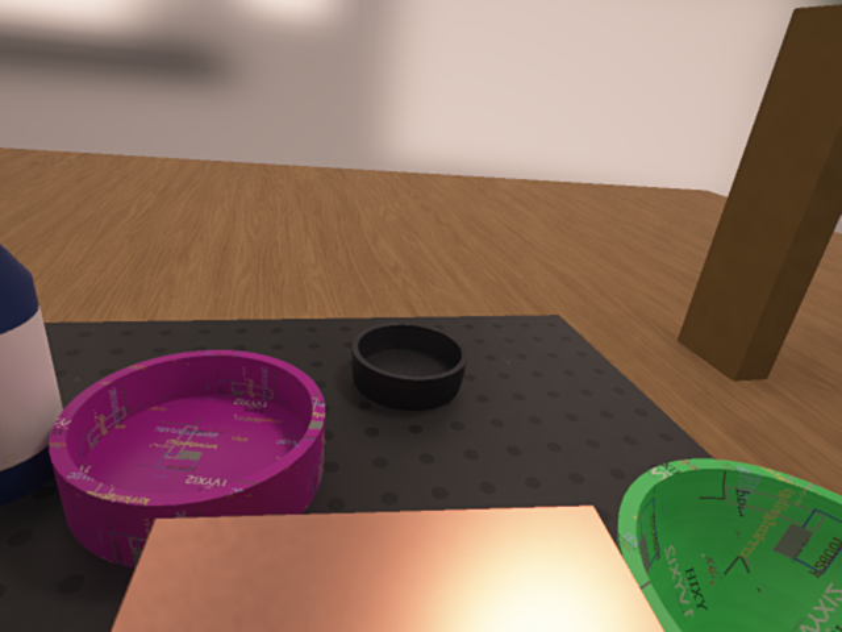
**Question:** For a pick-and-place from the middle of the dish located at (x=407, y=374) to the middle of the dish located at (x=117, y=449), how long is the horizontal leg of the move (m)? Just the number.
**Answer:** 0.114

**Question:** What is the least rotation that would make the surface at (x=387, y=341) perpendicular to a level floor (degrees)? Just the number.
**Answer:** 4

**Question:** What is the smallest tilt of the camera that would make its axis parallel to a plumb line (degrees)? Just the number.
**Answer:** 65

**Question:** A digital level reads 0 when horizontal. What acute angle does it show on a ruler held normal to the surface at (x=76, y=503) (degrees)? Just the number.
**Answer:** 0

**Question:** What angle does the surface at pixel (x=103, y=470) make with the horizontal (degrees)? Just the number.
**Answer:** 0

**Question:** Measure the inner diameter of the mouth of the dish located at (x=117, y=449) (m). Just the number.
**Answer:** 0.086

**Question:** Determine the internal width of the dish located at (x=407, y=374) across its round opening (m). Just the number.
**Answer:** 0.056

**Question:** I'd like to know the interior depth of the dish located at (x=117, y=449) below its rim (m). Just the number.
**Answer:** 0.021

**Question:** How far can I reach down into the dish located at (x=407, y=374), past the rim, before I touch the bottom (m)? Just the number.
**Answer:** 0.016

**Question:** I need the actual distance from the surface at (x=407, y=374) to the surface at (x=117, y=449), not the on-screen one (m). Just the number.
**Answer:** 0.139

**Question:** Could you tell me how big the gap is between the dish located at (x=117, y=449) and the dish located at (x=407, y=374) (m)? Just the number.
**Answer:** 0.036

